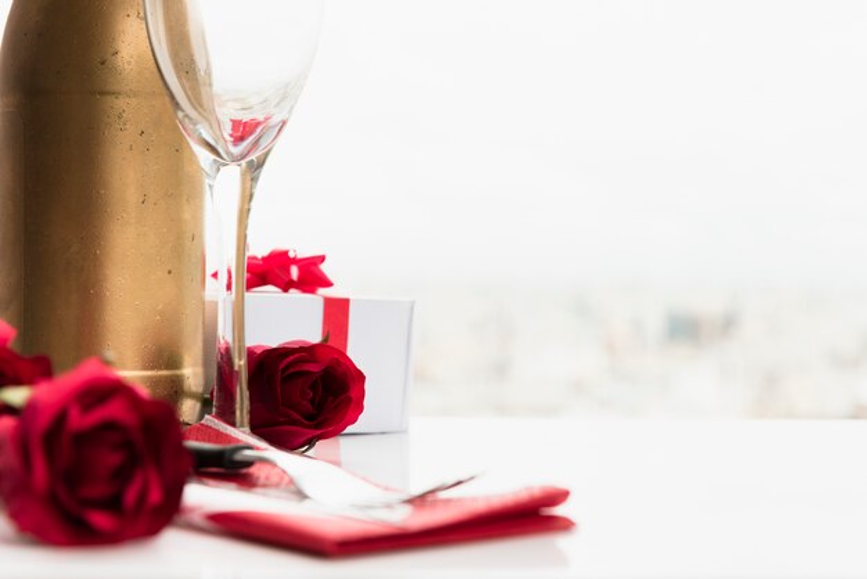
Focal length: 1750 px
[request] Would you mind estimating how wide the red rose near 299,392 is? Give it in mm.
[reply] Maybe 56 millimeters.
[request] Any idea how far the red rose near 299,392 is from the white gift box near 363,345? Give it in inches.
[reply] My estimate is 5.0 inches.
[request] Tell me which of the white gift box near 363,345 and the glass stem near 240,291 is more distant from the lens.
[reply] The white gift box is further.
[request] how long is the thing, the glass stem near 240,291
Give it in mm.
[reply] Probably 99 millimeters.
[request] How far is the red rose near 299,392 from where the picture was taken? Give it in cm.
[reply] Around 69.8 centimeters.
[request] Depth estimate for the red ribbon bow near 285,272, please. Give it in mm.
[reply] The red ribbon bow near 285,272 sits about 842 millimeters away.
